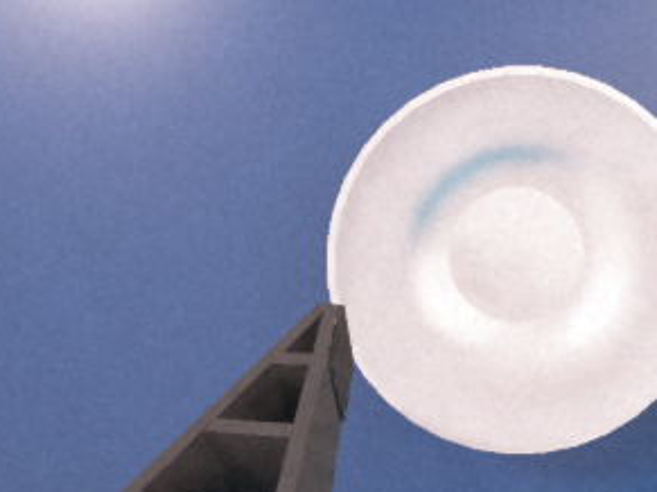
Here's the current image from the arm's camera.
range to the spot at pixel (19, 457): 394 millimetres
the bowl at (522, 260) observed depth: 342 millimetres
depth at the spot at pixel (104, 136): 376 millimetres
